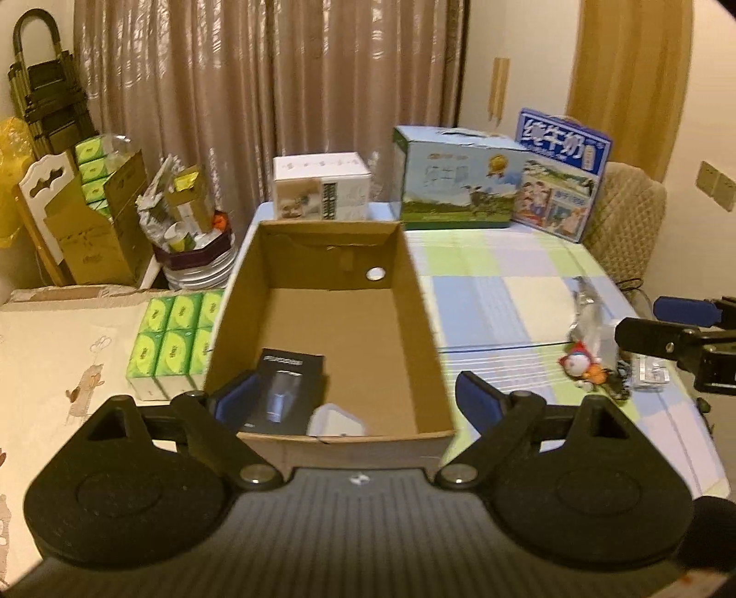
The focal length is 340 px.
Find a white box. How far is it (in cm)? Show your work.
Pixel: (313, 185)
Edges: (273, 186), (370, 186)
Apparent size = 370 - 273 = 97 px
True size ≈ 18.2 cm
Depth = focal length × true size / apparent size = 340 × 18.2 / 97 = 63.8 cm
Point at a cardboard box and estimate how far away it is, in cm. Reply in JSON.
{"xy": [456, 177], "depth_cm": 64.9}
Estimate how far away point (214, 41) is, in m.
1.097
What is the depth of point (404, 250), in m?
0.465
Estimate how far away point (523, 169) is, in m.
0.654
